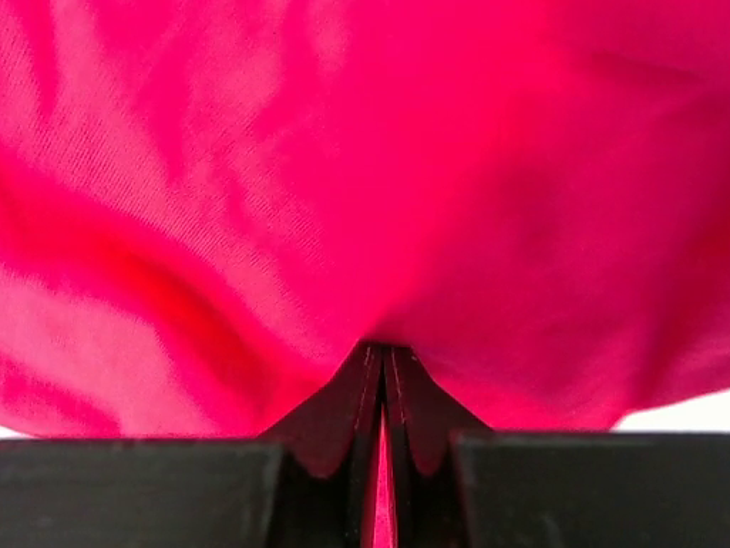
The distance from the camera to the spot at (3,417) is one hundred seventy-five millimetres.
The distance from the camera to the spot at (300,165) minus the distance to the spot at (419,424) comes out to thirty-seven millimetres.
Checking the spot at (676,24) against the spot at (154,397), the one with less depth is the spot at (676,24).
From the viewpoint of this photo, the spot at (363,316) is one hundred thirty-four millimetres away.
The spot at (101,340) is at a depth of one hundred fifty-seven millimetres.
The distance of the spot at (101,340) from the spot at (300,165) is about eighty-one millimetres.
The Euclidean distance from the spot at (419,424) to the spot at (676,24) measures eighty-five millimetres.
